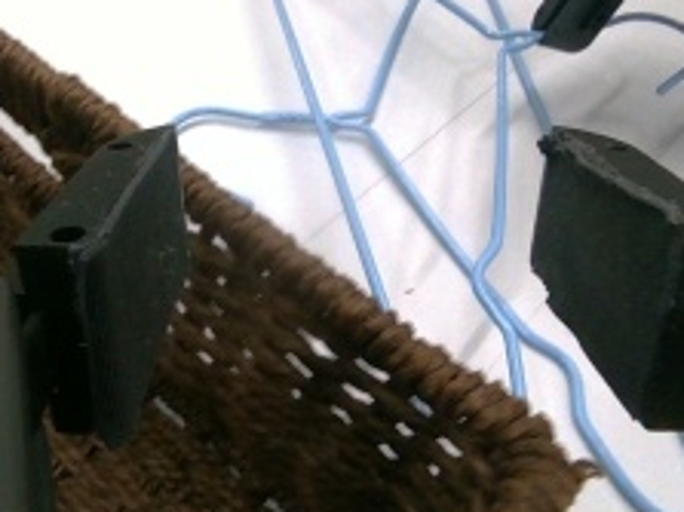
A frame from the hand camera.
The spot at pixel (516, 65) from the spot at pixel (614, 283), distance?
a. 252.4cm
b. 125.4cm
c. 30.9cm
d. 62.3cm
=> c
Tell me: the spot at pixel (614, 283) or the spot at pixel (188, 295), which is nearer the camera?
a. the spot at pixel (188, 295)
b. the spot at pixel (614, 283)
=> b
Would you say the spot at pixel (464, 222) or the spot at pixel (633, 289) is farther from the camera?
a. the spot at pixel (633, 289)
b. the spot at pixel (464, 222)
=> b
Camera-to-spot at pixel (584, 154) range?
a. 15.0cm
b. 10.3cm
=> b
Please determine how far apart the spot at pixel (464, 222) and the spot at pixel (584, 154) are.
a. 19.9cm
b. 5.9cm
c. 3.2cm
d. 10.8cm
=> a
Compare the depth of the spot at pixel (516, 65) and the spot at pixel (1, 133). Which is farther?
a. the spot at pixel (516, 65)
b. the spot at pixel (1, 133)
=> a
